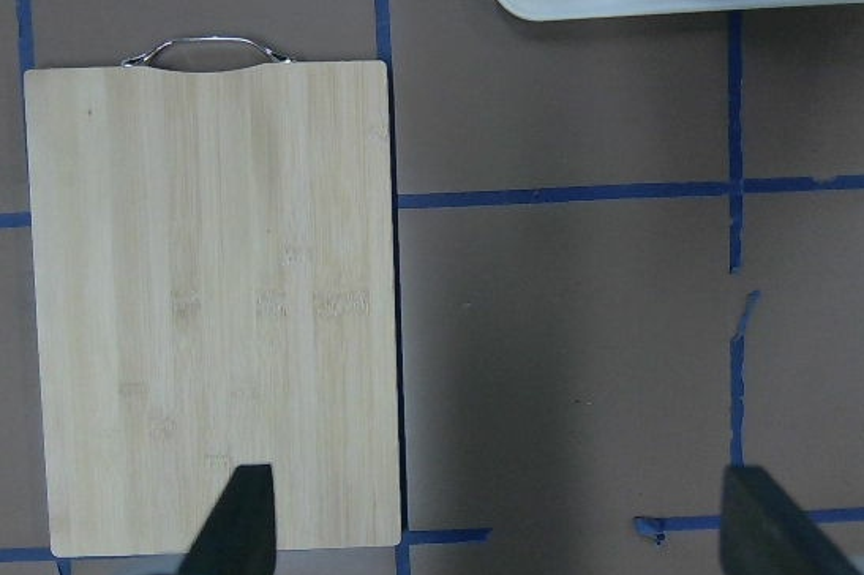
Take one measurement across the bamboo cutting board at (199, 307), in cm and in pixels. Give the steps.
Actual size ≈ 24.2 cm
Edges: (36, 313), (394, 301)
Size in pixels = sqrt((394 - 36)^2 + (313 - 301)^2) = 358 px
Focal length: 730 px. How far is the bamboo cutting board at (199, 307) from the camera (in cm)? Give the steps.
Distance from the camera = focal length * actual size / size in pixels = 730 * 24.2 / 358 = 49.3 cm
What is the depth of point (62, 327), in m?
0.494
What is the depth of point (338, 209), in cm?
49.1
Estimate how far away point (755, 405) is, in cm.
50.9
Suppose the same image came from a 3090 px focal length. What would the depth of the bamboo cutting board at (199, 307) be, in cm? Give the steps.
Distance from the camera = focal length * actual size / size in pixels = 3090 * 24.2 / 358 = 208.9 cm
